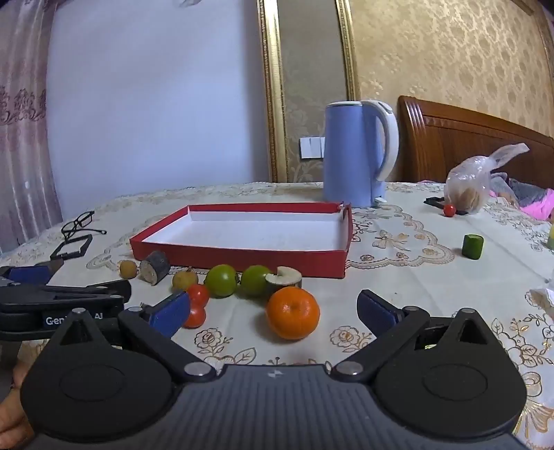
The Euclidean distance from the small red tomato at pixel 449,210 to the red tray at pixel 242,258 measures 432 mm.
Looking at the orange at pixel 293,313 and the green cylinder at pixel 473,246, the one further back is the green cylinder.
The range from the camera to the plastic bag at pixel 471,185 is 414 mm.
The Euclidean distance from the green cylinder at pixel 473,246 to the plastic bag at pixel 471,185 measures 207 mm.
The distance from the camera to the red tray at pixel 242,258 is 293 mm.
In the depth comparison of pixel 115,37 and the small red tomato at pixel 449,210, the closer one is the small red tomato at pixel 449,210.
